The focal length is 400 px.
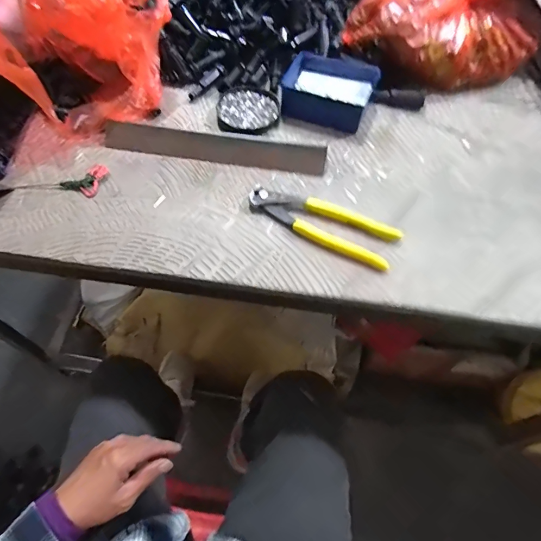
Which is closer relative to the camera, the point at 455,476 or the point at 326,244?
the point at 326,244

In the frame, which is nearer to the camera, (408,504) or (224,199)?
(224,199)

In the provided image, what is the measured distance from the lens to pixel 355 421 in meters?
1.21

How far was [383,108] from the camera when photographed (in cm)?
56.9

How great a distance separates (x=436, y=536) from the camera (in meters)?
1.05

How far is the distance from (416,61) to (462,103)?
3.62 inches

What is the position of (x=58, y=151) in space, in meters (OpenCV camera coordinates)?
(-0.285, -0.161, 0.508)

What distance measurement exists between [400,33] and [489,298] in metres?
0.35

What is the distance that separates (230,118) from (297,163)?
12.3 cm

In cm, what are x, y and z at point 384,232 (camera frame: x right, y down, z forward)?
(12.2, -4.3, 45.3)

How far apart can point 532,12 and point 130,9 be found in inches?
22.00

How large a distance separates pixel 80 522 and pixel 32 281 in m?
0.91

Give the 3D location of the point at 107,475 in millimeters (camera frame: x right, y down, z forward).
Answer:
(-161, 201, 389)

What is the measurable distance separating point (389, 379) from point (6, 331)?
39.74 inches

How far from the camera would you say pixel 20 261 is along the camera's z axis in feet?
1.43

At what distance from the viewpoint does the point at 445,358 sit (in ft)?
3.72

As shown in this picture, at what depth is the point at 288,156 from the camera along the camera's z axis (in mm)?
496

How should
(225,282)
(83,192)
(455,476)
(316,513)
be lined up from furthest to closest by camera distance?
(455,476)
(316,513)
(83,192)
(225,282)

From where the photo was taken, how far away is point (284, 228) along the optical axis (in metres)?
0.45

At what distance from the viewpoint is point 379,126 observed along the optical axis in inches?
21.73

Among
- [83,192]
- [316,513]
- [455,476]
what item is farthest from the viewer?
[455,476]

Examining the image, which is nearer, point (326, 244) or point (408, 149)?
point (326, 244)

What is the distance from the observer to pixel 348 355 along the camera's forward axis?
4.080 feet
